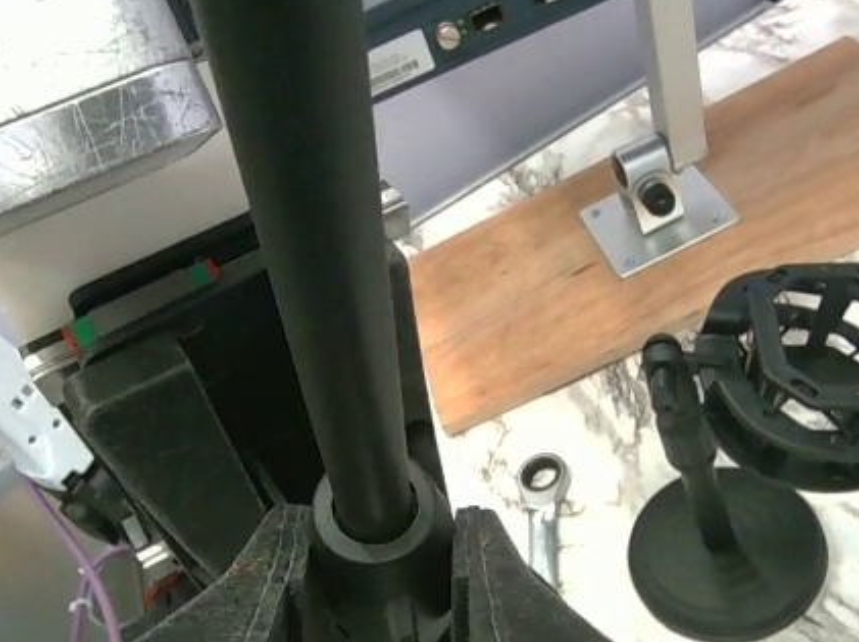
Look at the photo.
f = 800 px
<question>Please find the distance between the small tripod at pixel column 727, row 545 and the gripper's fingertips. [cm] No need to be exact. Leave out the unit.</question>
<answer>35</answer>
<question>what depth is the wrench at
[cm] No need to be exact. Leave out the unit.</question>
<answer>56</answer>
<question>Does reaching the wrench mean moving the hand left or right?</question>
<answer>right</answer>
